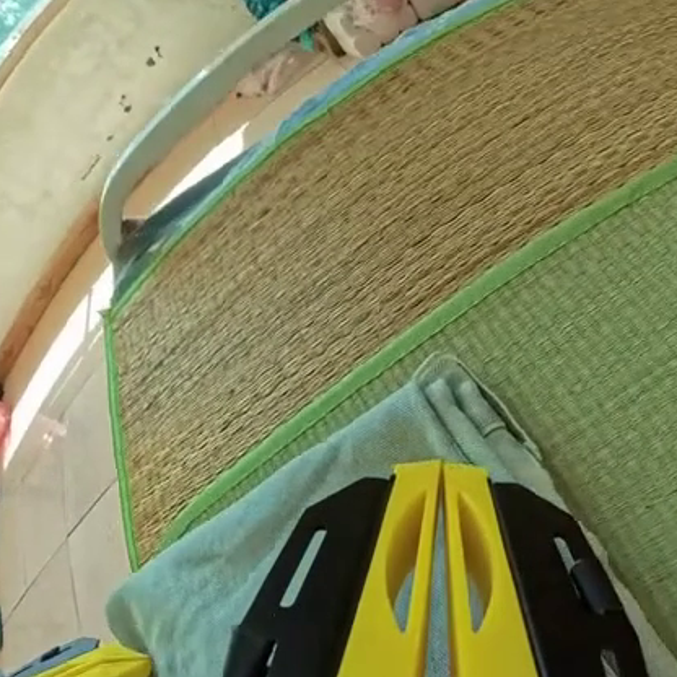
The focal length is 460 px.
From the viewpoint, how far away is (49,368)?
238.1cm

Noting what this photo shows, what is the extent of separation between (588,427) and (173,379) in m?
0.34

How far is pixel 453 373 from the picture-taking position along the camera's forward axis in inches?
9.38

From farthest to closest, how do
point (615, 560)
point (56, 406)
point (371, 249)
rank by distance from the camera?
point (56, 406) → point (371, 249) → point (615, 560)

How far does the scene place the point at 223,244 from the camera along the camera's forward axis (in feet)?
1.48

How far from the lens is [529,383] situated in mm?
221

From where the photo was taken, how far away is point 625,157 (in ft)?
0.82

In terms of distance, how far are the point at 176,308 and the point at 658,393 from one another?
0.41m

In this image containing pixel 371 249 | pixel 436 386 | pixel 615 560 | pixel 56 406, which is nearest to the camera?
pixel 615 560

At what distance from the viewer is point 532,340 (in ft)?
0.76

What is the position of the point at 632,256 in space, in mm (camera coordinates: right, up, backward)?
(154, 54, -219)

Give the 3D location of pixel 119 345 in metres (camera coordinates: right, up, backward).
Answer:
(-0.239, 0.004, -0.491)

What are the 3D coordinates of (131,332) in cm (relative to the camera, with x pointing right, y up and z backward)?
(-22.3, 1.6, -48.7)

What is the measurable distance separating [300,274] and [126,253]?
0.940ft

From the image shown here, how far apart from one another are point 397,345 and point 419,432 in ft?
0.23

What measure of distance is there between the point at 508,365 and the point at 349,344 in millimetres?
109

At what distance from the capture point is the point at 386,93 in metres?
0.42

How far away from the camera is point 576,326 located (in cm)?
22.0

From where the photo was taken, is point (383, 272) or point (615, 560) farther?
point (383, 272)

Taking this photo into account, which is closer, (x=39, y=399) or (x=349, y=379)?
(x=349, y=379)

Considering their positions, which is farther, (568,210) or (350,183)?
(350,183)

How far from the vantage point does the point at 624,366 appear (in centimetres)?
19.6

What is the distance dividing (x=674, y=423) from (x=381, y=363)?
0.17 m
